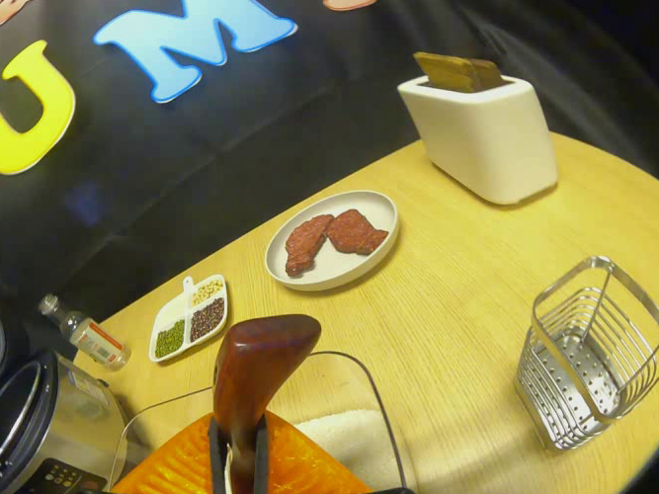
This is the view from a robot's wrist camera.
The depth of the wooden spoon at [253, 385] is 0.09 meters.
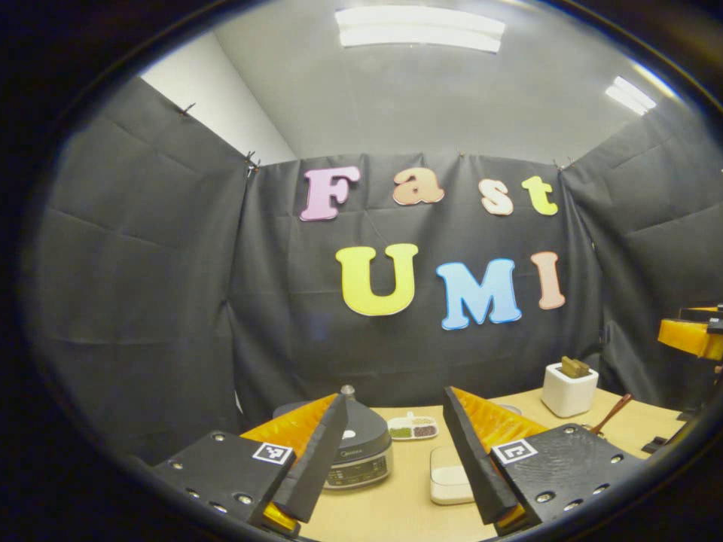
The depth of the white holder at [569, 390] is 0.43 meters.
